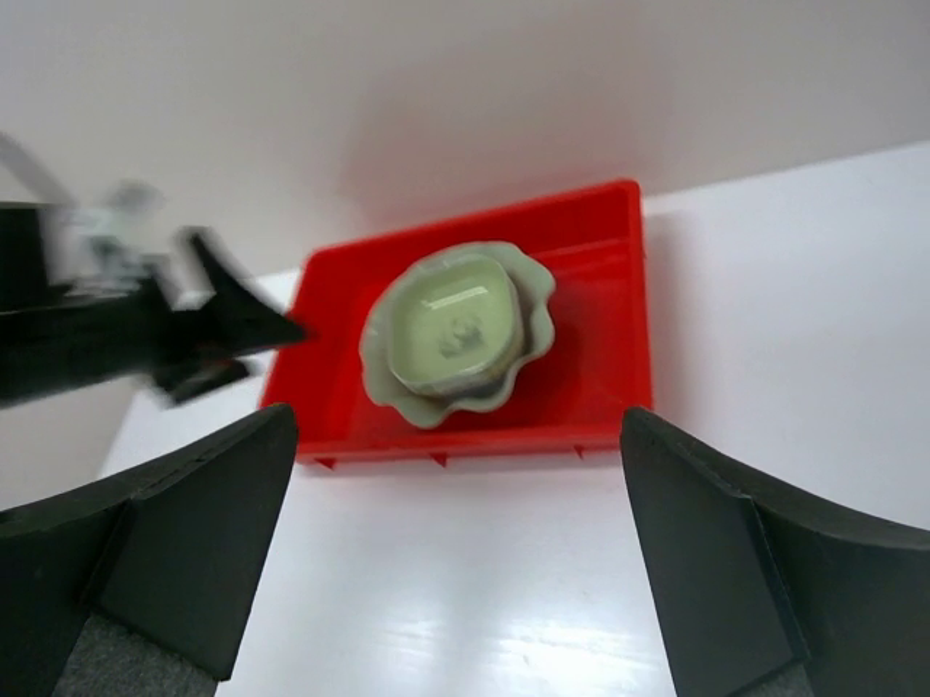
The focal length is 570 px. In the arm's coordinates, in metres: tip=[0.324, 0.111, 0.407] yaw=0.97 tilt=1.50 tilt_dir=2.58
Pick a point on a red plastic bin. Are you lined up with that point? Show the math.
Red plastic bin: at (573, 395)
Where the gripper would land, going straight down: (681, 636)
Offset right in the image ≈ -0.064 m
Offset up in the image ≈ 0.224 m
Image right, in the arm's axes = (cos(yaw), sin(yaw)) = (cos(0.97), sin(0.97)) = (0.565, 0.825)
Image up, in the arm's axes = (-sin(yaw), cos(yaw)) = (-0.825, 0.565)
Move = offset right × image right + offset up × image up = -0.064 × (0.565, 0.825) + 0.224 × (-0.825, 0.565) = (-0.221, 0.074) m
New position = tip + move = (0.324, 0.111) + (-0.221, 0.074) = (0.103, 0.185) m
Length of the move = √((-0.221)² + 0.074²) = 0.233 m
Lined up (within 0.02 m)? 0.233 ≥ 0.02, so no
